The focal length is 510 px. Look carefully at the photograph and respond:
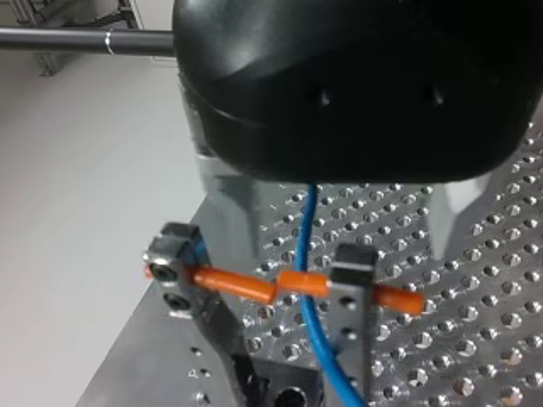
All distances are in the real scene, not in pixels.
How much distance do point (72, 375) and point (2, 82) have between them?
1455mm

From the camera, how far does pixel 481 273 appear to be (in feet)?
0.87

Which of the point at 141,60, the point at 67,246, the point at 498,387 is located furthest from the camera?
the point at 141,60

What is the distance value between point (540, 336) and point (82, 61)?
2.21 m

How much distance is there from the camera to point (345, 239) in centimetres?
29.7

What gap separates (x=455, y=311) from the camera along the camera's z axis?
0.819 feet

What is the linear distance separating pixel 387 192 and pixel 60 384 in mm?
1050

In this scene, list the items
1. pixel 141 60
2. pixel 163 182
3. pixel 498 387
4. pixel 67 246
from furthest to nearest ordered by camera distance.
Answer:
1. pixel 141 60
2. pixel 163 182
3. pixel 67 246
4. pixel 498 387

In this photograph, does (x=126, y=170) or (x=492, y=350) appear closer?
(x=492, y=350)

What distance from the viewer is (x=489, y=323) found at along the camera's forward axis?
242 mm

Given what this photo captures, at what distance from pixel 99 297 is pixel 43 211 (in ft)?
1.34

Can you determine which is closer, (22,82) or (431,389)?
(431,389)

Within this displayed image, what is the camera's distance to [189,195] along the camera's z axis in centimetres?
149.0

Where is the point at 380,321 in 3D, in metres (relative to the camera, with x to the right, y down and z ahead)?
(0.055, 0.059, 0.253)

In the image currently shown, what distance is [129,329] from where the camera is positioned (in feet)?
0.91

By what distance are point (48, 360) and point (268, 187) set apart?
3.427 ft

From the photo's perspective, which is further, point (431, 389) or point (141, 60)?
point (141, 60)

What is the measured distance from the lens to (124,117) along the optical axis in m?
1.82

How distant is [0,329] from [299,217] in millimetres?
1195

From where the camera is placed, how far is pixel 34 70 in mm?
2174

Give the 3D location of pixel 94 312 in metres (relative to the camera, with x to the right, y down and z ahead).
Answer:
(-0.422, 0.262, 1.262)

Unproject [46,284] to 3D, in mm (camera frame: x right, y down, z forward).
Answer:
(-568, 205, 1351)

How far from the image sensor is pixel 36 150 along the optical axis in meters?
1.77
